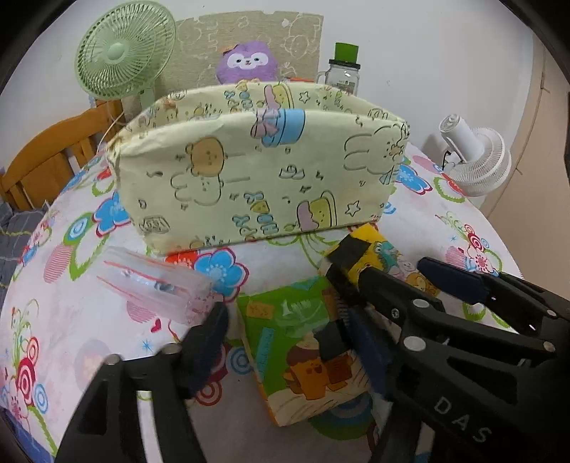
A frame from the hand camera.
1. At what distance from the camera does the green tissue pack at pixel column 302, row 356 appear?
Estimated at 10.9 centimetres.
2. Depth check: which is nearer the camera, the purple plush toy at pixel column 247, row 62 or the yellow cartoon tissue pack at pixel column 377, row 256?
The yellow cartoon tissue pack sits closer.
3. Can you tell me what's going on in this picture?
A black gripper reaches over a flower-patterned table holding small packs and a big cartoon-print box, with fans and a wooden chair behind.
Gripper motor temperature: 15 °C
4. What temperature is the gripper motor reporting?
15 °C
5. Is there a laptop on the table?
No, there is no laptop on the table.
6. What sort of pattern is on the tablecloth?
Colourful flowers and swirls
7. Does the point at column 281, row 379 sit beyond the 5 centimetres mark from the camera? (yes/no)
Yes
